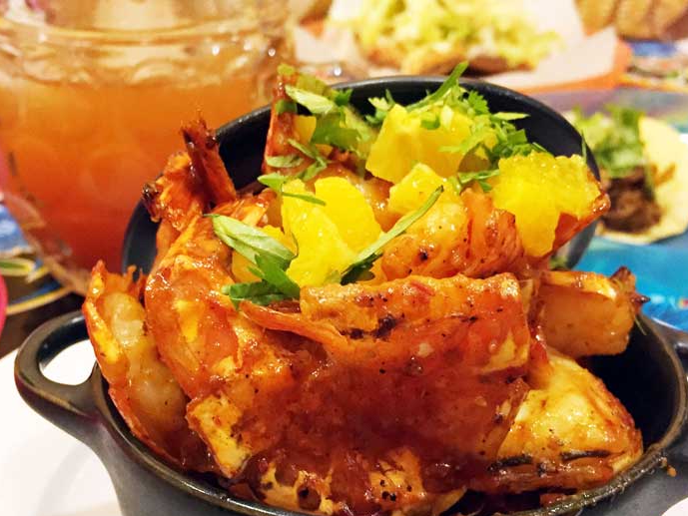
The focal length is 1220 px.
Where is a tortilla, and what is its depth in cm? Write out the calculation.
Position in the image: (670, 190)
Endpoints: (655, 242), (677, 130)
Size in pixels = sqrt((677 - 655)^2 + (242 - 130)^2) = 114 px
Real size ≈ 4.7 cm
Depth = focal length * real size / size in pixels = 1220 * 4.7 / 114 = 50.3 cm
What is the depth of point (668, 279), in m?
0.416
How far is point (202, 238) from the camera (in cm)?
22.3
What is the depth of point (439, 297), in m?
0.201
